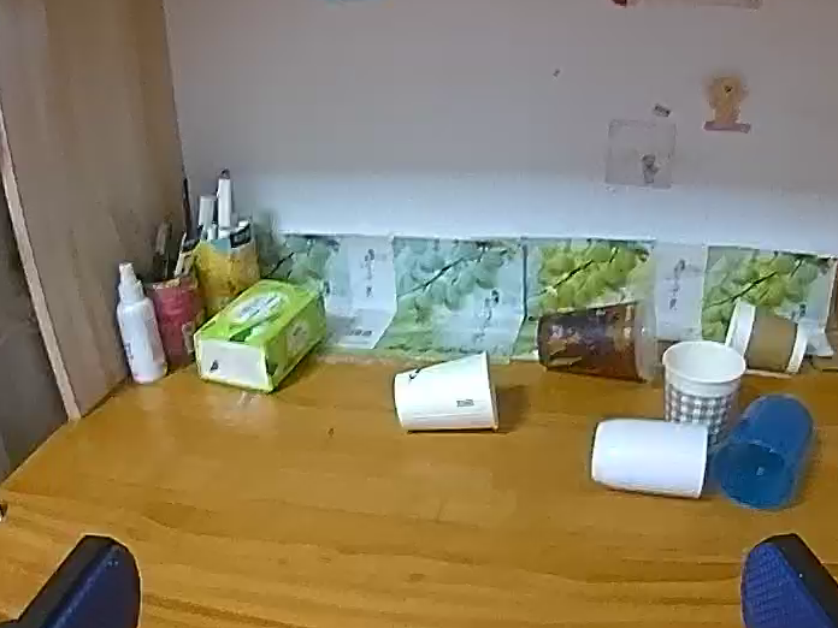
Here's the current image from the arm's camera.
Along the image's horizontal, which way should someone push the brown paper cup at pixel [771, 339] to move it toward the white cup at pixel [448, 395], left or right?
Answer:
left
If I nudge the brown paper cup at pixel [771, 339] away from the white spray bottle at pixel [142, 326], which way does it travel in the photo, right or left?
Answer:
right
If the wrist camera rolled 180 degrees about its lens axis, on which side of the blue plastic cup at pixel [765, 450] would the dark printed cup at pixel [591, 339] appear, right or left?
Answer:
right
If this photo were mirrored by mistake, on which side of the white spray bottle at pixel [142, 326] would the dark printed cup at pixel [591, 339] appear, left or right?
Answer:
left
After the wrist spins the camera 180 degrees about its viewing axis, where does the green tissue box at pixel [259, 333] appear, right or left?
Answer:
right
